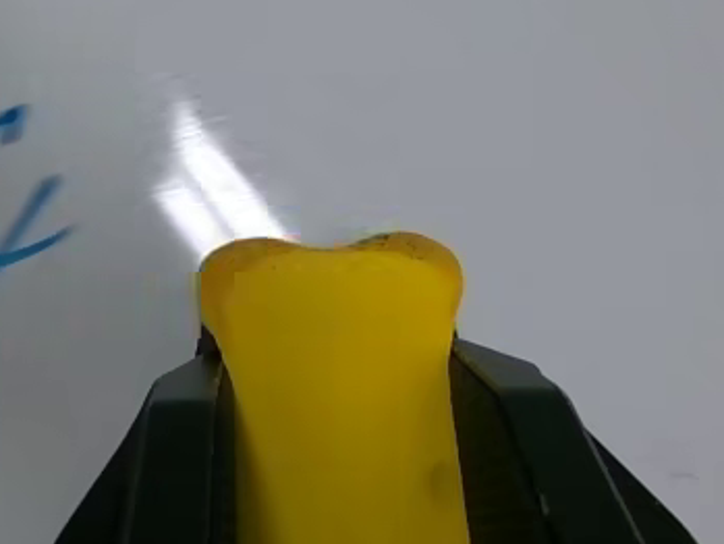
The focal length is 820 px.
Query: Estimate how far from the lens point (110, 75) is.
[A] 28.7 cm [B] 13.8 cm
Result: [B]
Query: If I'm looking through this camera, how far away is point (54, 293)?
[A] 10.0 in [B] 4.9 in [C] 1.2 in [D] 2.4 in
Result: [B]
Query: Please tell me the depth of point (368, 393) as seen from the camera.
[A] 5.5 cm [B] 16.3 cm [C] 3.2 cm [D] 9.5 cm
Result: [D]
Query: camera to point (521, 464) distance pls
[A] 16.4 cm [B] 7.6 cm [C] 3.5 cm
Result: [B]
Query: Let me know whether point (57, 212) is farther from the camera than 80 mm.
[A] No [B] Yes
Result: [B]
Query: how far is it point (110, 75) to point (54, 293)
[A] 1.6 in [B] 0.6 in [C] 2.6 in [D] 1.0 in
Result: [A]
